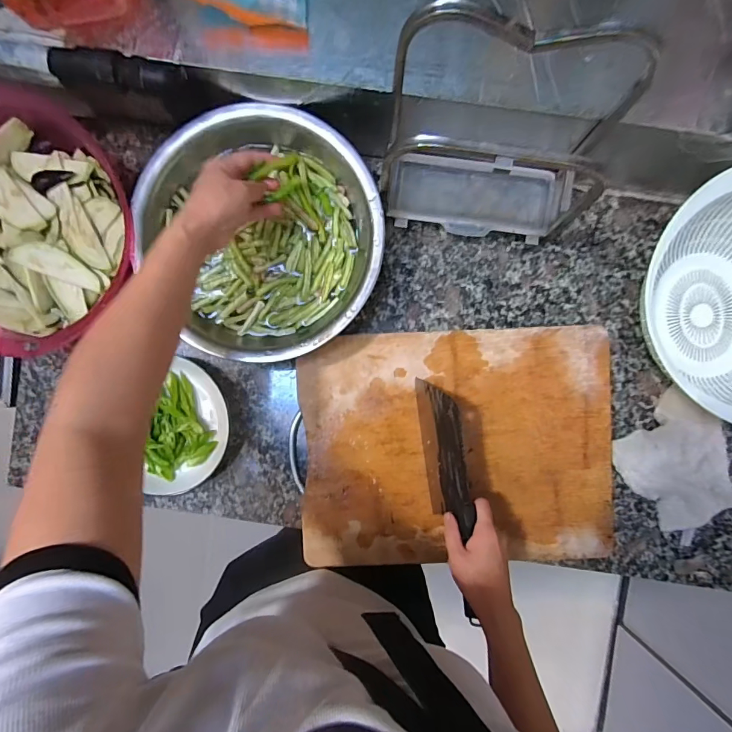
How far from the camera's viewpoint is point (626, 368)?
0.550 m

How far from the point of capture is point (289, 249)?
0.522 metres

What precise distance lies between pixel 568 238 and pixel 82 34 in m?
0.575

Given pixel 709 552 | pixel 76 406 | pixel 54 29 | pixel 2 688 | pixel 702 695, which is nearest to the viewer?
pixel 2 688

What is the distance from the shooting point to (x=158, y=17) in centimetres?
45.6

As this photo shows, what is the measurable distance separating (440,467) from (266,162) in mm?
382

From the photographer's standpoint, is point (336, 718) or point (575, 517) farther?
point (575, 517)

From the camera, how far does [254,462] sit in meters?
0.545

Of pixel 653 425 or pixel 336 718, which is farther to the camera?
pixel 653 425

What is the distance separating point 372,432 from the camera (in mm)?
528

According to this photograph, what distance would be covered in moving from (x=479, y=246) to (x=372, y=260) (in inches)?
6.33

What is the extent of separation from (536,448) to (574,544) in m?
0.130

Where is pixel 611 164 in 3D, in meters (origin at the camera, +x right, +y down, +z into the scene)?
(0.313, -0.251, 0.578)

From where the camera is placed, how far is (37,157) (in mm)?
501

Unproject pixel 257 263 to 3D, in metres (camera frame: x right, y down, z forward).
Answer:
(-0.131, -0.118, 0.519)

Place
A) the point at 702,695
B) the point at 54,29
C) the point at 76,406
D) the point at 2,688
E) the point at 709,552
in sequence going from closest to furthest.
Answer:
the point at 2,688, the point at 76,406, the point at 54,29, the point at 709,552, the point at 702,695

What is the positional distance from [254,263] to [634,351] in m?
0.488

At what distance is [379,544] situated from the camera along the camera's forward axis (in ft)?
1.699

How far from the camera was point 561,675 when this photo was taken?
1257 mm

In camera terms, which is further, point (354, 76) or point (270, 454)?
point (270, 454)

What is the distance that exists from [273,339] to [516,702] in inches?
18.15

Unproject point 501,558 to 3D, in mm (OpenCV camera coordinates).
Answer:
(141, 201, 424)

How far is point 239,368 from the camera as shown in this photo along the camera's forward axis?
0.548 m
